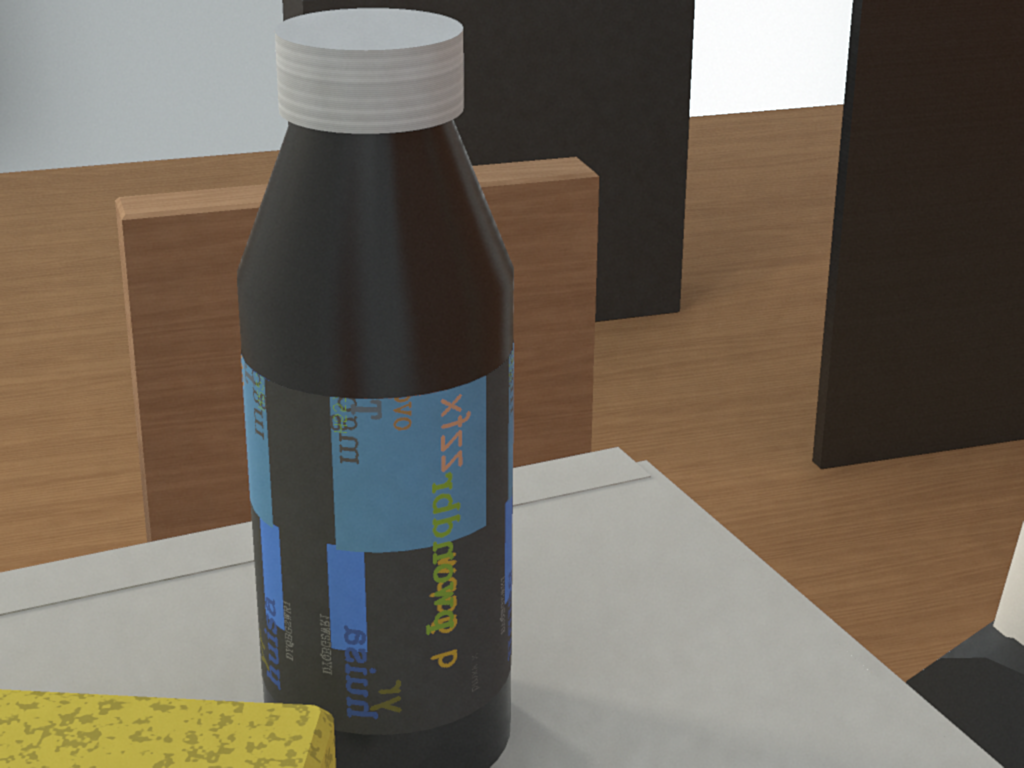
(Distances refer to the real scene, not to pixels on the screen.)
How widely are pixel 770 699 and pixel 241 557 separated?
124mm

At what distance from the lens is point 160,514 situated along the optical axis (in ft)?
5.657

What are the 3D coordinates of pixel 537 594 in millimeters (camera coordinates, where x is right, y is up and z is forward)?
(6, -46, 373)

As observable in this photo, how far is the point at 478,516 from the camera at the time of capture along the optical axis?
0.292 m

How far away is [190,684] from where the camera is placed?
13.42 inches

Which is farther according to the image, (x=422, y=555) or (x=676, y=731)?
(x=676, y=731)

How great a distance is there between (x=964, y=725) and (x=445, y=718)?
346 mm

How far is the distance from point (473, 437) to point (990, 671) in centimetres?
35.5

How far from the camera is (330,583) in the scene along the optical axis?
28.9 cm

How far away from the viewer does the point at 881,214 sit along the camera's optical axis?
114.37 inches

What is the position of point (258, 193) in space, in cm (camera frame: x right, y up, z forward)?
(-24.5, 18.4, 165.4)

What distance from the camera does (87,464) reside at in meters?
3.087

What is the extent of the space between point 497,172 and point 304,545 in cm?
145.2

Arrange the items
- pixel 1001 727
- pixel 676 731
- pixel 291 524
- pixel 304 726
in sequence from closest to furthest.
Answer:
1. pixel 304 726
2. pixel 291 524
3. pixel 676 731
4. pixel 1001 727

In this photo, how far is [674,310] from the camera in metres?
3.764

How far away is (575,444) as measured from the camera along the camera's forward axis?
1.842 meters

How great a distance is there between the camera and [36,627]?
35.9 cm

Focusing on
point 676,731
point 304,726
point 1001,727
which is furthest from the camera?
point 1001,727

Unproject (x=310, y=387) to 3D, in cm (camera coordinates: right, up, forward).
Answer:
(-3.2, -0.1, 27.5)

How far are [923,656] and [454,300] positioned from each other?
2.382 meters

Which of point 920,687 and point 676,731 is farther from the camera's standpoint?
point 920,687

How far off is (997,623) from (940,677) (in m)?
0.030
